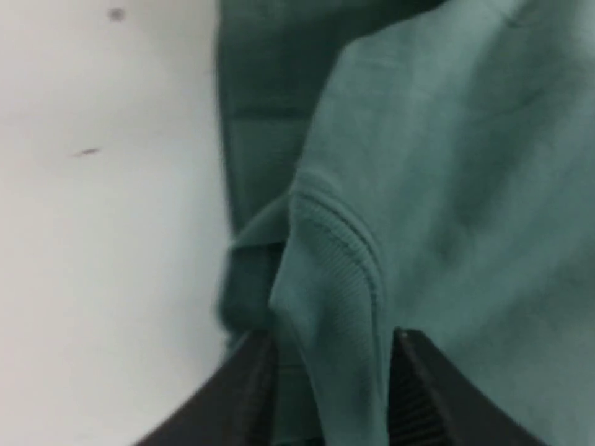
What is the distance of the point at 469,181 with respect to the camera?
18.4 cm

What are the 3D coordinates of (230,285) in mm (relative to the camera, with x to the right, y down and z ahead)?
(-23, 22, 196)

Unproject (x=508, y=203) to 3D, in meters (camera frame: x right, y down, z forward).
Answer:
(0.070, -0.006, 0.183)

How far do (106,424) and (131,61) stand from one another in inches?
4.92

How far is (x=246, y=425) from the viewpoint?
0.263ft

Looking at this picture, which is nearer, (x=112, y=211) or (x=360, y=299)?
(x=360, y=299)

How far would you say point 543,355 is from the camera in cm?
18.3

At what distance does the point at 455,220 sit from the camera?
18.2 cm

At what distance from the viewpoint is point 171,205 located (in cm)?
19.7

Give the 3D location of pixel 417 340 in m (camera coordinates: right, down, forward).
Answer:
(0.023, 0.023, 0.107)

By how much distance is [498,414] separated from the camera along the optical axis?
0.266 ft

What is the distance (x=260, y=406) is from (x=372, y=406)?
0.054m

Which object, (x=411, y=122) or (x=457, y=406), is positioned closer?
(x=457, y=406)

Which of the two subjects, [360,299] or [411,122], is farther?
[411,122]

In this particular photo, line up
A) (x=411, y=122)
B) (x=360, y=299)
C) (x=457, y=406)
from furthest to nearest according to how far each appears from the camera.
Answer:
(x=411, y=122), (x=360, y=299), (x=457, y=406)

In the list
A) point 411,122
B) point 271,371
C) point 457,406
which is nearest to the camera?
point 457,406

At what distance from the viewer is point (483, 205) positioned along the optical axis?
182 mm

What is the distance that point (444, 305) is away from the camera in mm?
181

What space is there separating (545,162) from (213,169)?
113 mm

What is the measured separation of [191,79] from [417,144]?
0.081 metres

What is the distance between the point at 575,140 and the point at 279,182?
0.329ft

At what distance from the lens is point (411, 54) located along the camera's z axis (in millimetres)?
177

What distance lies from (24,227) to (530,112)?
0.173 meters
